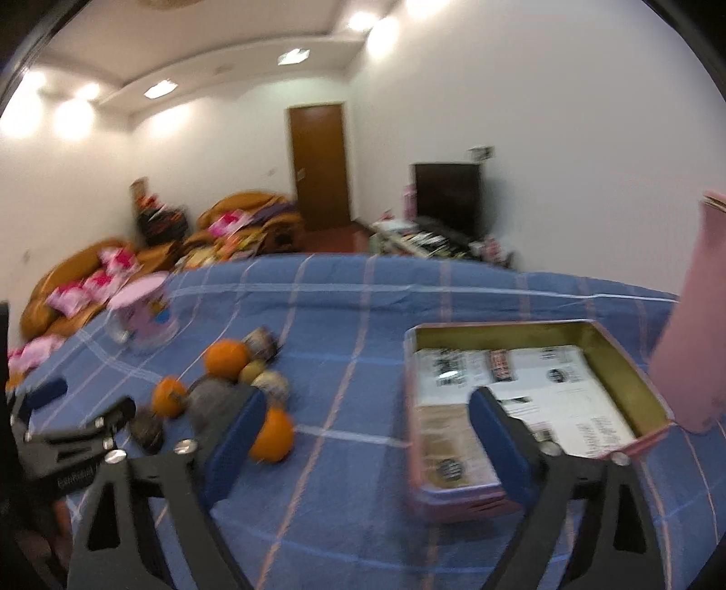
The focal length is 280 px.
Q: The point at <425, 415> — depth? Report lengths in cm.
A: The depth is 20.5 cm.
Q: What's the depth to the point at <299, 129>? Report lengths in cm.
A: 346.4 cm or so.
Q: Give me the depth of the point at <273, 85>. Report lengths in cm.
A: The camera is 300.7 cm from the point at <273, 85>.
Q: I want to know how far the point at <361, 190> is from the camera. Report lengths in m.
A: 3.873 m, roughly.
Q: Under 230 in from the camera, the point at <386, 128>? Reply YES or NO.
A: YES
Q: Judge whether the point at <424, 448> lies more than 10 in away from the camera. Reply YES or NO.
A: NO
